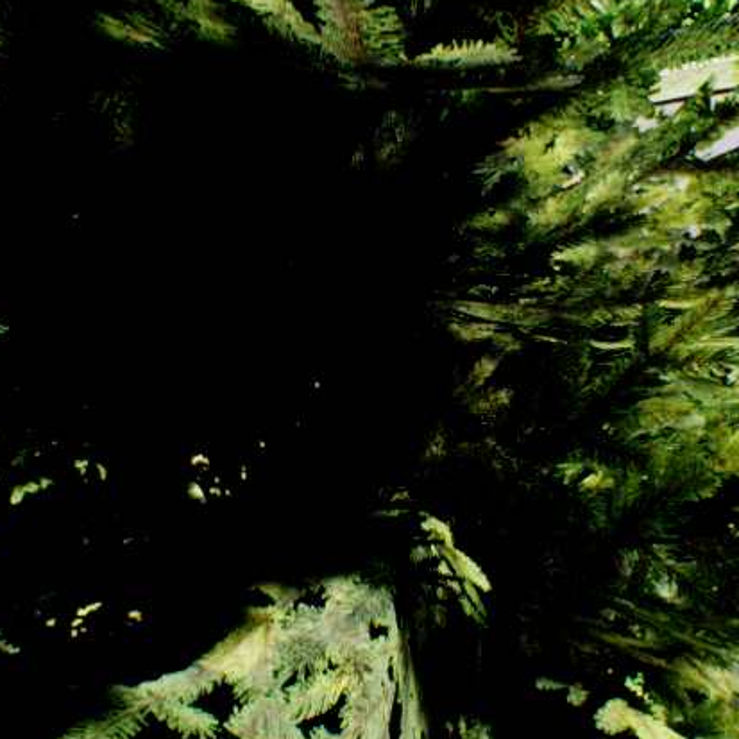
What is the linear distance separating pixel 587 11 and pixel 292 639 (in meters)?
1.55

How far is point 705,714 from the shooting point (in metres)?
1.76

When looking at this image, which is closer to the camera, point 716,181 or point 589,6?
point 589,6

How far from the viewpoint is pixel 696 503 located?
7.66ft

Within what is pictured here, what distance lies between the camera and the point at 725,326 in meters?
1.64

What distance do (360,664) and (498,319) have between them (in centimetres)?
163

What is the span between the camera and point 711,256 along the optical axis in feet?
8.56

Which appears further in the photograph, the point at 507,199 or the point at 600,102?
the point at 600,102

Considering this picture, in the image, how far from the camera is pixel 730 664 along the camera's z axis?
5.66 ft

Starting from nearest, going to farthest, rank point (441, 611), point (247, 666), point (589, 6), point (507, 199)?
1. point (589, 6)
2. point (247, 666)
3. point (507, 199)
4. point (441, 611)

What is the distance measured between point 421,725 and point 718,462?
1.09 m

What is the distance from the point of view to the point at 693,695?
197cm

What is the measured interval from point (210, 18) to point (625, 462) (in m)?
1.17

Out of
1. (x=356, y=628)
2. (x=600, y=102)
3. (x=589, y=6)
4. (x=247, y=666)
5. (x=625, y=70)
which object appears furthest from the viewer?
(x=600, y=102)

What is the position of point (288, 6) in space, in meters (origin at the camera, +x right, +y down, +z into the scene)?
(-0.11, -0.50, 0.78)

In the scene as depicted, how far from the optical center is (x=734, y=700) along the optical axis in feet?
6.07

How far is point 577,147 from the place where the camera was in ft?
4.59

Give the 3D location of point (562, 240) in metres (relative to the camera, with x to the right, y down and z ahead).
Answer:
(0.59, -0.39, 1.76)

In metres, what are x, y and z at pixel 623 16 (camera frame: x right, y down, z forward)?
(1.20, -1.66, 2.70)

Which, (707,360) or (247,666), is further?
(247,666)

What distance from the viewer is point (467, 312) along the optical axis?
2.58 metres

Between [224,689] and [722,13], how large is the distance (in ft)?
64.2

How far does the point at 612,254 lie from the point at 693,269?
29 centimetres
